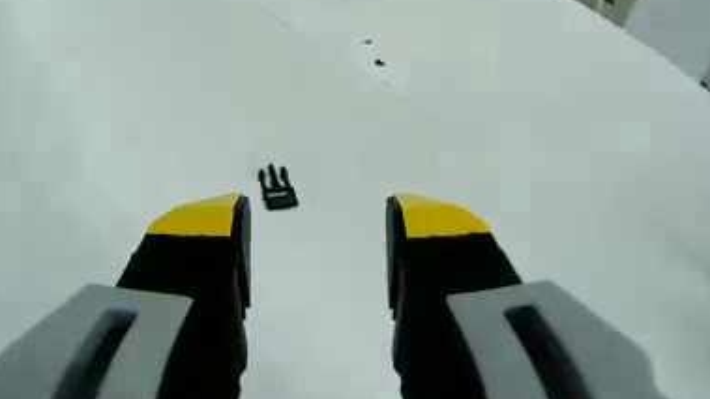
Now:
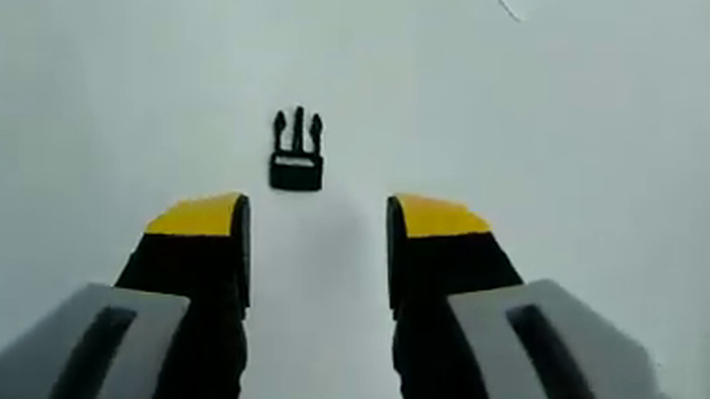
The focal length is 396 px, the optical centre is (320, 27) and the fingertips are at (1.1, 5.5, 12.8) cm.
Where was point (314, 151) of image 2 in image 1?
[286, 187]
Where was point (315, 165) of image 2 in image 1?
[290, 195]
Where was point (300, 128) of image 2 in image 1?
[274, 176]
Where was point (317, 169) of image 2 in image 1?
[292, 197]
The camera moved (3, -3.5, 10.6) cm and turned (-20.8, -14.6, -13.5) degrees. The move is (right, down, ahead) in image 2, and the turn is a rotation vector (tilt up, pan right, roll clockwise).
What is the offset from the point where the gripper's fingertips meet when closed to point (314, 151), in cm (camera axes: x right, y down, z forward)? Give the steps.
In image 1: (286, 187)
Lens distortion: too large to triangulate
Estimated depth ~ 14.4 cm
Right of the camera ~ -0.2 cm
Down from the camera ~ 4.7 cm
From the fingertips = (right, down, depth) - fingertips = (-0.2, 4.7, 14.4) - (1.1, 5.5, 12.8) = (-1.3, -0.8, 1.6) cm
If I closed now, would that point be between the fingertips? no
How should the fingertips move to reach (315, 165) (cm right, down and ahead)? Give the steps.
In image 1: (290, 195)
Lens distortion: too large to triangulate
Estimated depth ~ 13.8 cm
Right of the camera ~ -0.2 cm
Down from the camera ~ 5.1 cm
From the fingertips = (right, down, depth) - fingertips = (-0.2, 5.1, 13.8) - (1.1, 5.5, 12.8) = (-1.3, -0.4, 1.0) cm
If I closed now, would that point be between the fingertips? maybe
